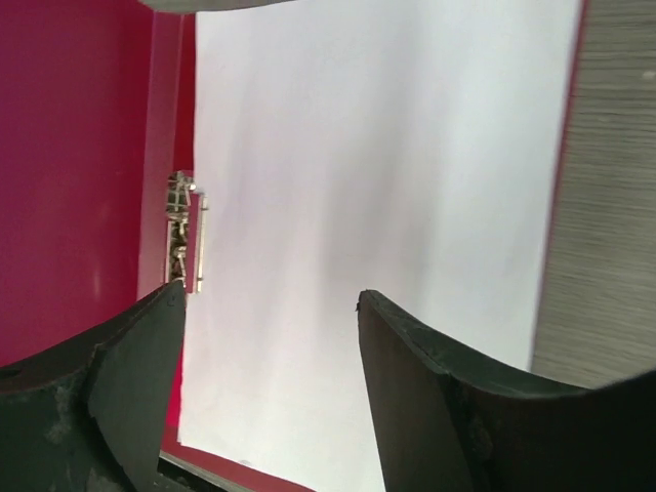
what's the side-to-side gap from the fingers to the metal spine clip near (183, 241)
[a] right 6.3 cm [b] left 6.3 cm

[b]

How far should the end effector advance along its axis to be level with the metal spine clip near (183, 241)?
[a] 11.9 cm [b] 6.0 cm

[a]

